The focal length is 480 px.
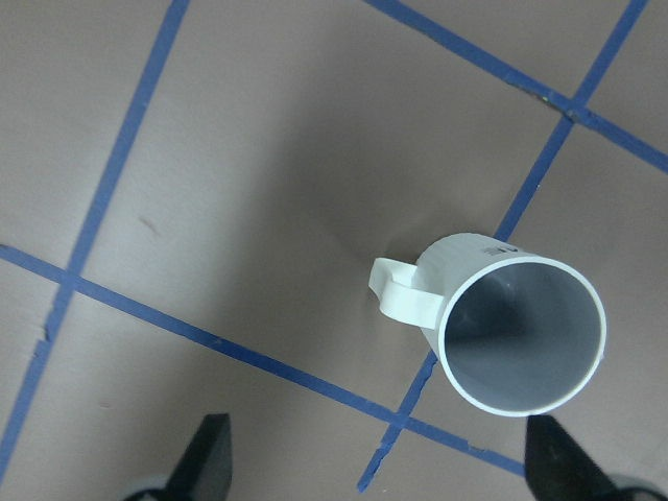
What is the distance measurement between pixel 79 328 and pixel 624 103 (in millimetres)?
380

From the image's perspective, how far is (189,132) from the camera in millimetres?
296

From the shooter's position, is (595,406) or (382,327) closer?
(382,327)

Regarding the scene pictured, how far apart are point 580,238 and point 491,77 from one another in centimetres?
12.2

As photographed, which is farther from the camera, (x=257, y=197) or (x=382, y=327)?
(x=382, y=327)

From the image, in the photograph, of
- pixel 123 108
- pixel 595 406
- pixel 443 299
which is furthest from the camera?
pixel 595 406

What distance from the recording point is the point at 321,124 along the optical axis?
30.0 cm

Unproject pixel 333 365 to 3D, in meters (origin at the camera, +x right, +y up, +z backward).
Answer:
(-0.002, -0.078, -0.332)

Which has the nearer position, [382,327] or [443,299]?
[443,299]

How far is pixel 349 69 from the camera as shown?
29.4cm

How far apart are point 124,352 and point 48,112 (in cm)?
15.7

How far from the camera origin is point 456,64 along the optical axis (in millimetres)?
297

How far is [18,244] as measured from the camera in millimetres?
304

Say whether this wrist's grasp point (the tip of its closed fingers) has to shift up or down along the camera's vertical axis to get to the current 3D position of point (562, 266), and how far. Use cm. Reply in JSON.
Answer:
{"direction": "up", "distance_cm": 5.1}

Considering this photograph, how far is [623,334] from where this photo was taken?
0.340 m

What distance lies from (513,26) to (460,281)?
17.1 cm

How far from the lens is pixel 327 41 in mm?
290

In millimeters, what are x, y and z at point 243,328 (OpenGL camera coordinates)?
(-62, -51, -323)

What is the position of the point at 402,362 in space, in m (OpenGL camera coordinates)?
(0.045, -0.076, -0.334)

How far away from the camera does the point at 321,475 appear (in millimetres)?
348

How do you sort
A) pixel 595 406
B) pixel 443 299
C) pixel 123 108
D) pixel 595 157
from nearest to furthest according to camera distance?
1. pixel 443 299
2. pixel 123 108
3. pixel 595 157
4. pixel 595 406

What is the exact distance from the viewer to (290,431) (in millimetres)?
340

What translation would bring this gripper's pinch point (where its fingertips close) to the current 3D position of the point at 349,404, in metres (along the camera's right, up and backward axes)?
(-0.004, -0.049, -0.178)

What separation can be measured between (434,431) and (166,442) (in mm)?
189

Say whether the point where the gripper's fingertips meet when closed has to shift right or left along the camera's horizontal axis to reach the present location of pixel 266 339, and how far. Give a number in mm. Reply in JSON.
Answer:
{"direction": "left", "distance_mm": 60}

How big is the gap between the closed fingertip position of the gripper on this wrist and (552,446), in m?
0.056

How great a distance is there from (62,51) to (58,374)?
8.04 inches
